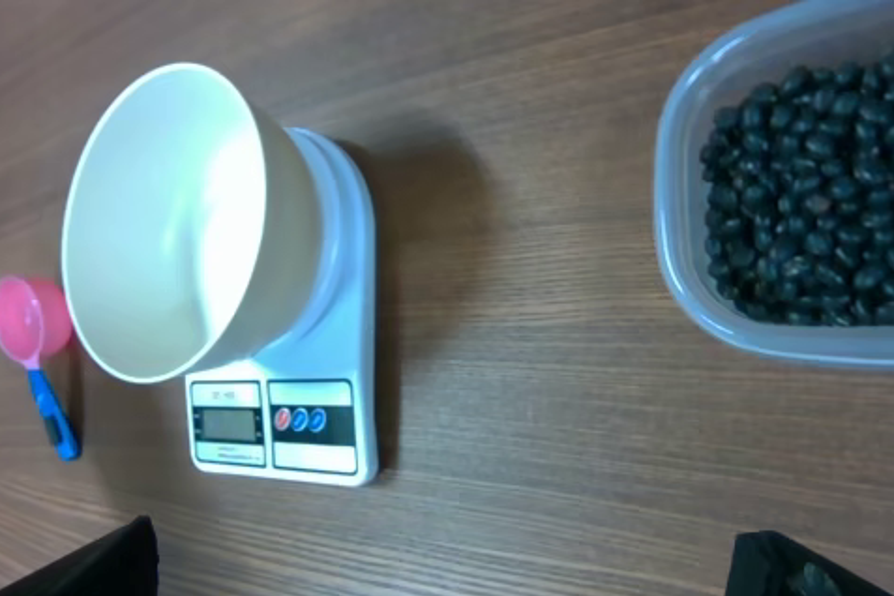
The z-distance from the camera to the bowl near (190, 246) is 0.390 m.
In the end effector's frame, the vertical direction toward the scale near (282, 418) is down.
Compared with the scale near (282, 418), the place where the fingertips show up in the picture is lower.
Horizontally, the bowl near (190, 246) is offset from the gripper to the left.
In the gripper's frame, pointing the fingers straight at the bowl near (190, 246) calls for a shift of 0.171 m left and 0.038 m down.
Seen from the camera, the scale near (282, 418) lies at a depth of 0.371 m.
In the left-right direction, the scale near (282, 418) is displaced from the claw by 0.106 m left.
